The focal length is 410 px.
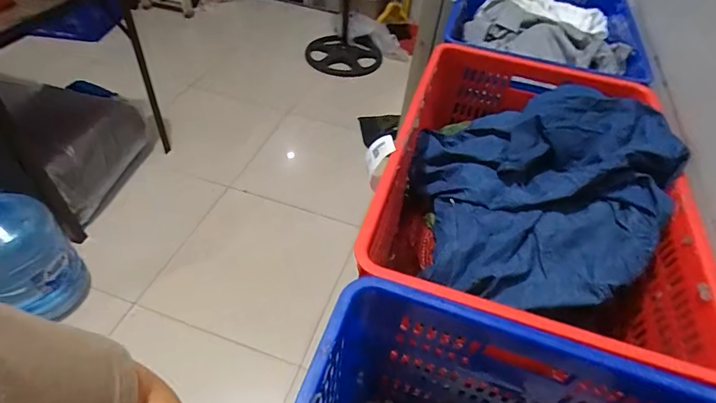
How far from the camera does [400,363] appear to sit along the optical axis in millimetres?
561

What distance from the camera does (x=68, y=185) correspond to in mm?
1432

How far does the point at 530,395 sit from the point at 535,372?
55mm

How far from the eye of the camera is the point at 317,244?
6.274 feet

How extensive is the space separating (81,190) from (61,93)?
58.6 centimetres

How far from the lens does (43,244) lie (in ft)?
4.12

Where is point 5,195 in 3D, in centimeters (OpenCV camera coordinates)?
(-101.3, -1.7, 119.1)

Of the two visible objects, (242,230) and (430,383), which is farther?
(242,230)

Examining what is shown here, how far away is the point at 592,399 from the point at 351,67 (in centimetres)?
245.9

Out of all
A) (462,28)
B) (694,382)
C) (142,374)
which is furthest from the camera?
(462,28)

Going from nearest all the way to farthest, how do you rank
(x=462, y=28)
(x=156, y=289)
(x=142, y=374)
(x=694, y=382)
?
(x=142, y=374)
(x=694, y=382)
(x=462, y=28)
(x=156, y=289)

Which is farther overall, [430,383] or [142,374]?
[430,383]

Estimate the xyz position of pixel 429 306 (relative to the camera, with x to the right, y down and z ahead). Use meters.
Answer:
(0.076, 0.111, 0.440)

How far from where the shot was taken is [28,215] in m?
1.24

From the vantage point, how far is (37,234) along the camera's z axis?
1.25m

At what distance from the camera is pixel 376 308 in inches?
18.69

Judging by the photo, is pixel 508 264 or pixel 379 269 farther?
pixel 508 264

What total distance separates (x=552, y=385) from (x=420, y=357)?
15.3 centimetres

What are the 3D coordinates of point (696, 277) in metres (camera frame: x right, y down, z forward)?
(0.414, 0.093, 0.506)

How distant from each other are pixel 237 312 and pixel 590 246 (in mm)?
1647

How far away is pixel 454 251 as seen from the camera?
24.53 inches

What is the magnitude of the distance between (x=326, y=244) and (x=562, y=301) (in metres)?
1.42

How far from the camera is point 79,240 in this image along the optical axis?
1.60 m
